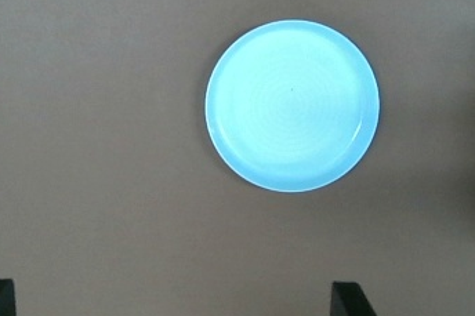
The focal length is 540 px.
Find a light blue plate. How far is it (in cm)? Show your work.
Position in the image: (292, 100)
Endpoints: (206, 105), (379, 105)
Span in the image = 379 - 206 = 173 px
Physical span: about 18.6 cm
Depth = focal length * physical span / span in the image = 540 * 18.6 / 173 = 58.1 cm
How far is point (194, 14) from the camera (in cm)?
59.1
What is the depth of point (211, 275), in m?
0.62
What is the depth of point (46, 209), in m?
0.62
